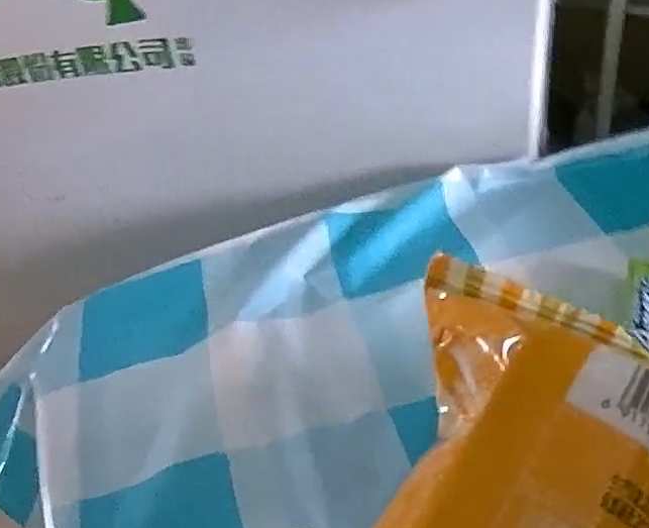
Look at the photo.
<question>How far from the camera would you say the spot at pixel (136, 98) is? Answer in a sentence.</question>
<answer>The camera depth at the spot at pixel (136, 98) is 35.8 centimetres.</answer>
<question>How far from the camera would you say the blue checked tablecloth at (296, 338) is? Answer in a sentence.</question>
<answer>The camera depth at the blue checked tablecloth at (296, 338) is 27.5 centimetres.</answer>
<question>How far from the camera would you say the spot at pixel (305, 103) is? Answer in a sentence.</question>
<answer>The camera depth at the spot at pixel (305, 103) is 34.0 centimetres.</answer>
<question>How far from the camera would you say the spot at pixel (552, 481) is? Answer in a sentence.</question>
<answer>The camera depth at the spot at pixel (552, 481) is 11.0 centimetres.</answer>
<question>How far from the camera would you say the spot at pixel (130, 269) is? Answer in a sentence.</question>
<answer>The camera depth at the spot at pixel (130, 269) is 45.2 centimetres.</answer>
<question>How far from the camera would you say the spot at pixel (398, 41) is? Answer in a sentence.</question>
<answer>The camera depth at the spot at pixel (398, 41) is 30.6 centimetres.</answer>
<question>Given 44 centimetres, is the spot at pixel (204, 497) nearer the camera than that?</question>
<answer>Yep</answer>
